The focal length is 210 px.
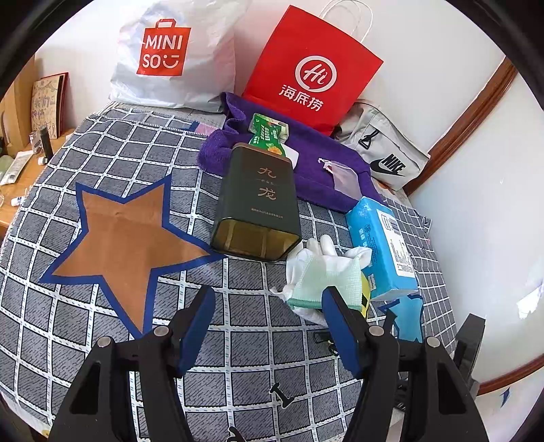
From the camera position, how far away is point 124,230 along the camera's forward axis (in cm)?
17.6

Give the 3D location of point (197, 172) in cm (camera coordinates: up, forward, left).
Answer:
(8.3, 25.2, 9.3)

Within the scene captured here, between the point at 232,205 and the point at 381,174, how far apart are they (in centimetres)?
50.7

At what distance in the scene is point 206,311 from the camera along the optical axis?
98 mm

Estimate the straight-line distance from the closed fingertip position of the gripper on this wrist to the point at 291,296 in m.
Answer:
0.068

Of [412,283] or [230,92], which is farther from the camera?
[230,92]

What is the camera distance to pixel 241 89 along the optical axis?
14.70 inches

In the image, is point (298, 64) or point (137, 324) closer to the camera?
point (137, 324)

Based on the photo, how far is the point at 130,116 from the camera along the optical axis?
0.252 meters

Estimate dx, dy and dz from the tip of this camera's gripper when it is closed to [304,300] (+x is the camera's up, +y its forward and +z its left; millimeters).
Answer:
(-24, 53, -33)

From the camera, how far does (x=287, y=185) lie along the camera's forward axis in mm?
223

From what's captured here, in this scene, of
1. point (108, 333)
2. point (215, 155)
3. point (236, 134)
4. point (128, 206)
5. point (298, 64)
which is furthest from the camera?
point (298, 64)

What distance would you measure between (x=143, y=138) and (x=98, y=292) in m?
0.229

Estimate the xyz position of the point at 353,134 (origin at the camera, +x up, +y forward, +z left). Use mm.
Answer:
(259, 453, -216)

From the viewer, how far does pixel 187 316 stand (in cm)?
8.3

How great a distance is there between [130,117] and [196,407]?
402mm

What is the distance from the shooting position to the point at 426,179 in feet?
2.125

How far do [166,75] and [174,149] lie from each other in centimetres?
13.7

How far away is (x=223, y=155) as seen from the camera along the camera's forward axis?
9.69 inches

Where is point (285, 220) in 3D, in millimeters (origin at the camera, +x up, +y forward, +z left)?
(15, 193, -15)

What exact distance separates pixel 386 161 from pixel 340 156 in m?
0.147

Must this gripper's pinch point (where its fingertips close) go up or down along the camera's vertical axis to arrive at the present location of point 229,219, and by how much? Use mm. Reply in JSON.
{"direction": "up", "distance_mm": 49}

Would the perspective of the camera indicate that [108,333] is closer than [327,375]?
Yes

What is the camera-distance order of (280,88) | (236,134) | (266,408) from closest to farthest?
(266,408), (236,134), (280,88)

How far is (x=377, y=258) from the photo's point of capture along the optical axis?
263mm

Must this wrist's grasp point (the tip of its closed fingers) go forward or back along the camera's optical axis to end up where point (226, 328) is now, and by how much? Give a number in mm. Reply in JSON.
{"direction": "forward", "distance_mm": 44}

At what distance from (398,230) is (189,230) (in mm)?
322
